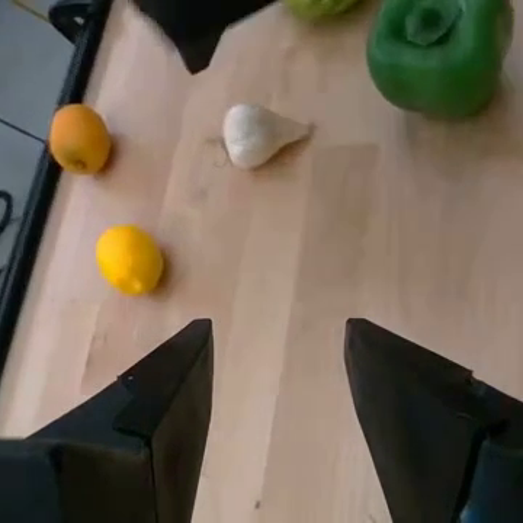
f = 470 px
Input: Would a hand coming straight in from the left edge of the frame pass the matt yellow lemon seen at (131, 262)'s horizontal position before reaching the green pepper seen at (438, 38)'s?
Output: Yes.
Input: When adding a border on one side to centre the matt yellow lemon, which side gets the border, right or left?
Output: Left.
Input: Which is safer from a crop that removes the bottom part of the photo, the green pepper seen at (438, 38) or the matt yellow lemon?
Output: The green pepper.
Input: In standard image coordinates, is the x value of the green pepper seen at (438, 38) less than half the image width?
Output: No.
